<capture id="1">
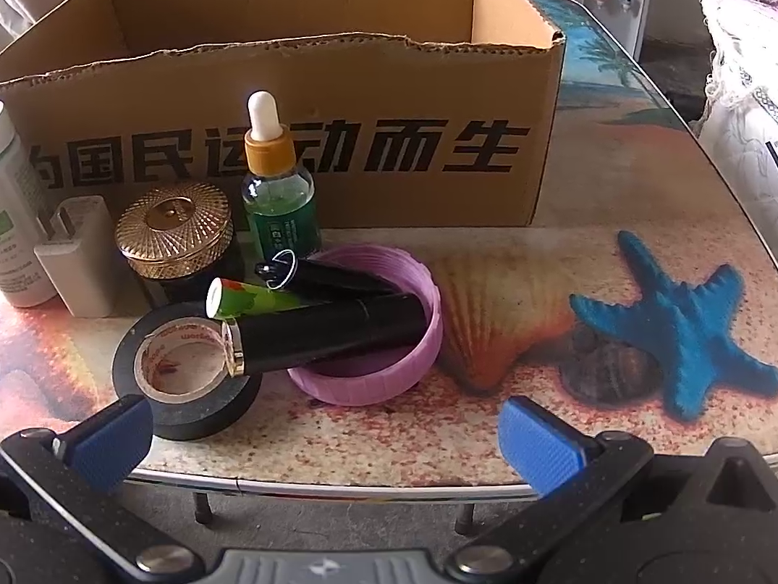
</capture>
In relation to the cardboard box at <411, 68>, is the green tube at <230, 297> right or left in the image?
Left.
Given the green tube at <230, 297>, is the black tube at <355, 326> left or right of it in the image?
Right.
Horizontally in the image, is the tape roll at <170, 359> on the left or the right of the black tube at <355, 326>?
Left.
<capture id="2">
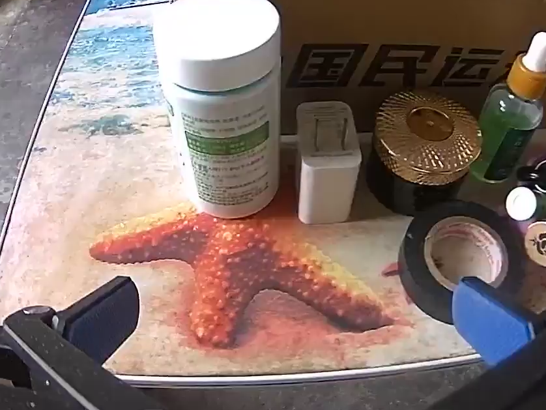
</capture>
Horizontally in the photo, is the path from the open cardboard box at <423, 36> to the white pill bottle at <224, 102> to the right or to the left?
Left.
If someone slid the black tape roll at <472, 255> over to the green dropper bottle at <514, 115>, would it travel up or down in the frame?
Up.
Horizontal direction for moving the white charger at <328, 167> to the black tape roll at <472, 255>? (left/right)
Right.
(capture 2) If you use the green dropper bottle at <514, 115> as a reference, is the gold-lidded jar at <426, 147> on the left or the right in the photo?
Left.
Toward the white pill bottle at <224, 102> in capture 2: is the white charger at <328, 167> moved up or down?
Up.
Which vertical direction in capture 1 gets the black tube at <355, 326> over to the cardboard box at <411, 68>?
Up.
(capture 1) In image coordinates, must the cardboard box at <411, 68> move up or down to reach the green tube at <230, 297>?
Down.
